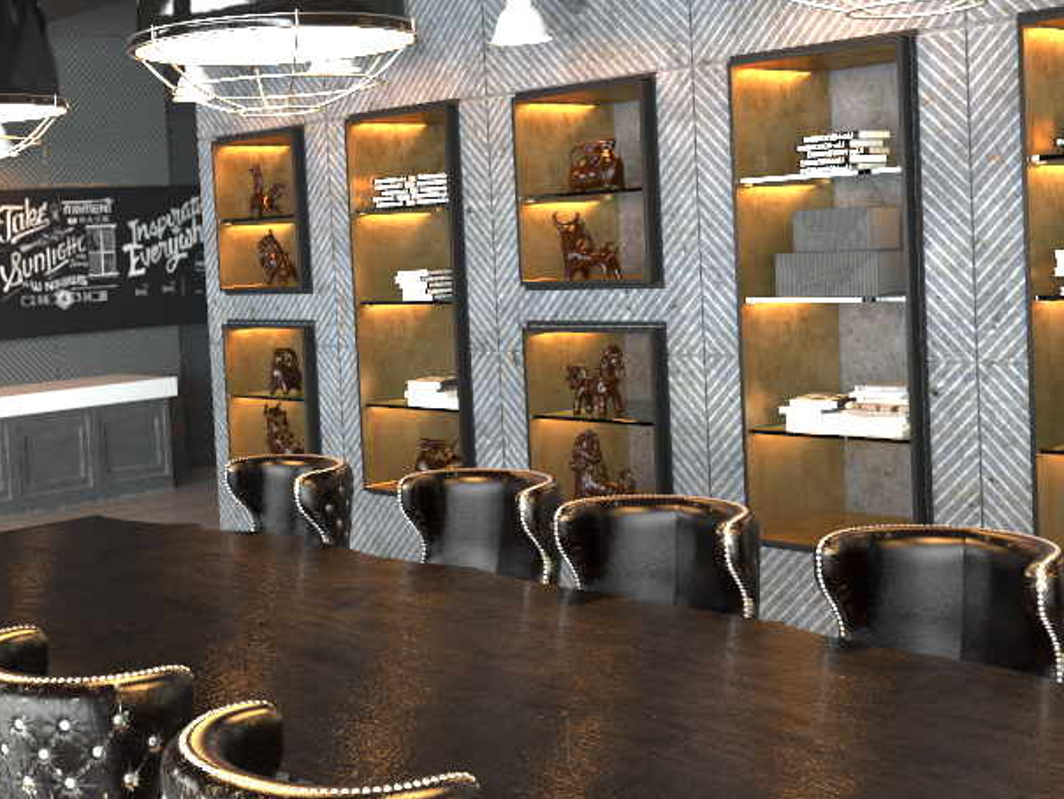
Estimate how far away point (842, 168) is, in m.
5.676
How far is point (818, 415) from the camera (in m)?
5.815
